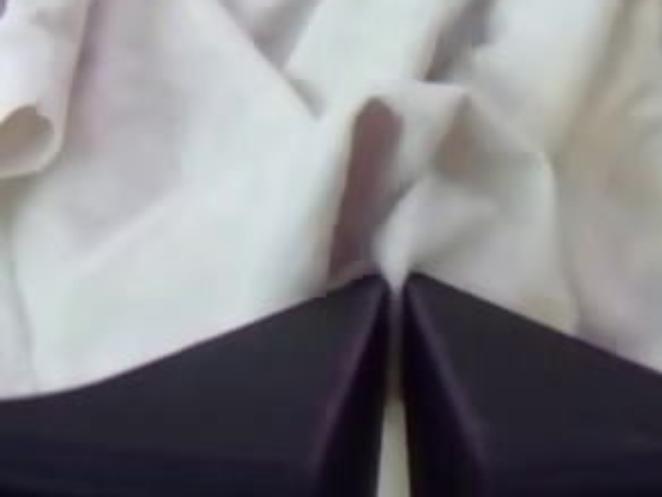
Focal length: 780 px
Input: What is the true 3D distance from the spot at pixel (x=542, y=82) to the spot at pixel (x=164, y=91)? Report lengths in mm. Just the number.
Output: 83
Input: quick q: the spot at pixel (x=583, y=116) under 300 mm from the cam? (yes/no)
Output: yes
Input: Can you tell if the spot at pixel (x=137, y=10) is more than 100 mm away from the camera? (yes/no)
Output: yes
Input: How far does the spot at pixel (x=164, y=91) lie from the point of view of this shot? Report lengths in mm. Just the number.
Output: 170
Input: Distance of the spot at pixel (x=595, y=298) relative to the spot at pixel (x=647, y=264)? Report lengths in mm. Just the number.
Output: 13
Input: For this image, determine the depth of the spot at pixel (x=595, y=298). Report lengths in mm. Just the number.
Output: 153
Input: In this picture, how far from the camera is the spot at pixel (x=647, y=264)? Report lengths in mm. Just the number.
Output: 152
Input: What distance is there between the spot at pixel (x=137, y=10) and the spot at pixel (x=345, y=57)? Report lengths in mm. Just the number.
Output: 53
